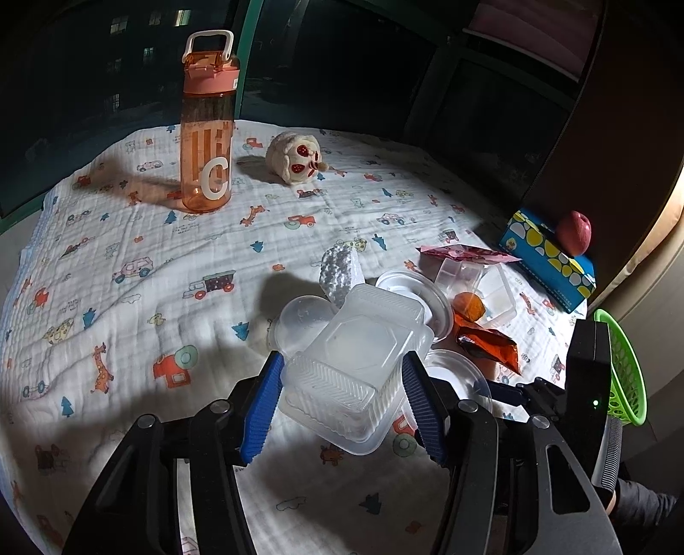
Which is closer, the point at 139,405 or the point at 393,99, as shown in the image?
the point at 139,405

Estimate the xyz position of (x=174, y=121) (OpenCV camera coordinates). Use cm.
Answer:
(-32.5, -33.0, 35.4)

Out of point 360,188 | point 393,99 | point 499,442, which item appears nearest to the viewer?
point 499,442

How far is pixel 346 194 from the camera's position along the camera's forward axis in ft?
1.407

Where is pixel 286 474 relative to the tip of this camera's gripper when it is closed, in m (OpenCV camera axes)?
(-0.039, 0.096, 0.020)

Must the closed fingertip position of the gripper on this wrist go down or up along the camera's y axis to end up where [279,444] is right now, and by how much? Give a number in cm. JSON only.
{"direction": "down", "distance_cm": 7.8}

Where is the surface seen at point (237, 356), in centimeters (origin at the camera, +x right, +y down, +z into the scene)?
(-8.7, 5.5, 20.3)

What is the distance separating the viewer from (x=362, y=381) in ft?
0.378

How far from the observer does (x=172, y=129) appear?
352mm

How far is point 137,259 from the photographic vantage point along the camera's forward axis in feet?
0.757

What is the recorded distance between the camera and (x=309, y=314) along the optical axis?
0.709 feet

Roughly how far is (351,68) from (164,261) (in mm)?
629

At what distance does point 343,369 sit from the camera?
0.400ft

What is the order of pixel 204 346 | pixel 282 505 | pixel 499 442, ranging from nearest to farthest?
pixel 499 442
pixel 282 505
pixel 204 346

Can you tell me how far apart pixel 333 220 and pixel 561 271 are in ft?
1.414

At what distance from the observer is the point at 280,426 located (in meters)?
0.174

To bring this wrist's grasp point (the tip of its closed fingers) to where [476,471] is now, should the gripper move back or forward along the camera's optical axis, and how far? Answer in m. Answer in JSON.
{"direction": "back", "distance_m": 0.084}

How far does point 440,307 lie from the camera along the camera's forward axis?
0.291 meters

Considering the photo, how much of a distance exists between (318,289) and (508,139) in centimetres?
74.3

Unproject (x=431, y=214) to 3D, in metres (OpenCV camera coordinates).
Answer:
(0.170, -0.145, 0.465)

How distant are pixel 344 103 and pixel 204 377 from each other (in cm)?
70.1

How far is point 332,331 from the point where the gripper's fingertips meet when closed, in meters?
0.018

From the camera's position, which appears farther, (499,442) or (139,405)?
(139,405)

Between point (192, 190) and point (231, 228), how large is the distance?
0.077m

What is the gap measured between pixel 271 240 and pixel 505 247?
44.2 centimetres

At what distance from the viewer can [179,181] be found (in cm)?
34.7
